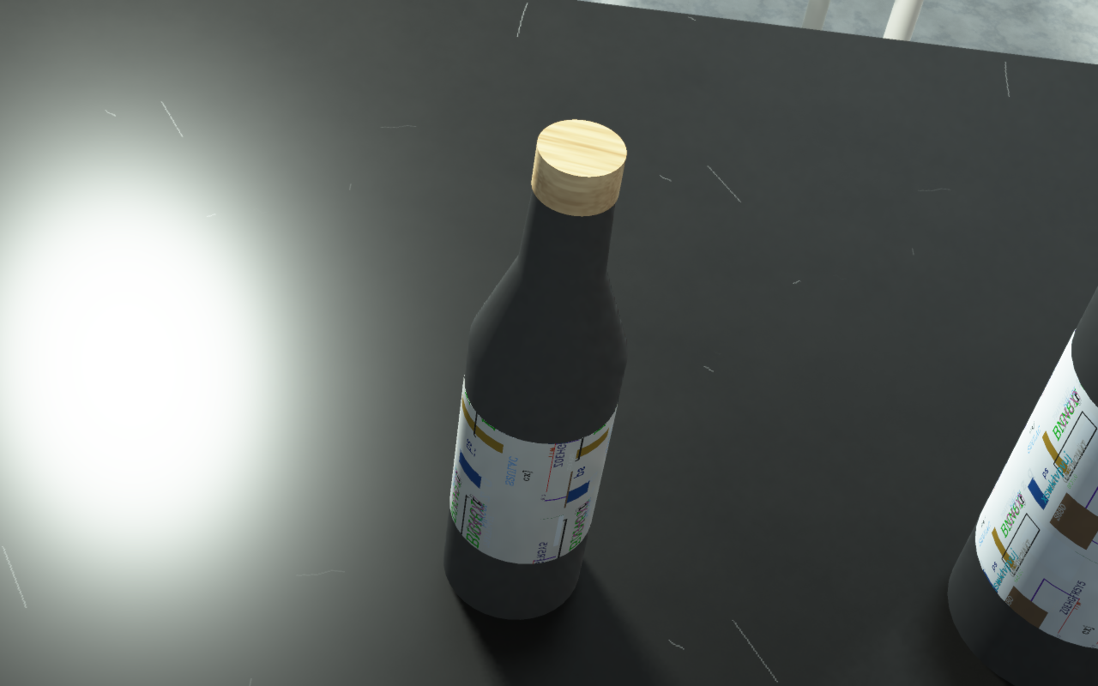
[request] does the bottle located at (540, 388) exceed 40 in in distance from the camera
Return a boolean.
[reply] False
[request] what depth is the point at (996, 562) at
Use a full sentence.
[reply] Along the camera's viewing axis, the point at (996, 562) is 25.2 in out.
[request] Guess how far the point at (2, 604) is from the lens. Use a full sentence.
[reply] The estimated depth of the point at (2, 604) from the camera is 24.8 in.
[request] So how far away from us is the point at (962, 614) in this picture? Use a full sentence.
[reply] The photo places the point at (962, 614) at a depth of 26.4 in.
[request] Determine the distance from the bottle located at (540, 388) to the point at (811, 69). Use a full sentence.
[reply] The real-world distance between the bottle located at (540, 388) and the point at (811, 69) is approximately 19.0 in.
[request] the point at (966, 602) or the point at (811, 69) nearer to camera
Use a full sentence.
[reply] Comparing how far the point at (966, 602) and the point at (811, 69) are from the camera, the nearer is the point at (966, 602).
[request] how far between the point at (2, 604) and the point at (1064, 577)
Use a full sentence.
[reply] The point at (1064, 577) lies at a distance from the point at (2, 604) of about 16.8 in.
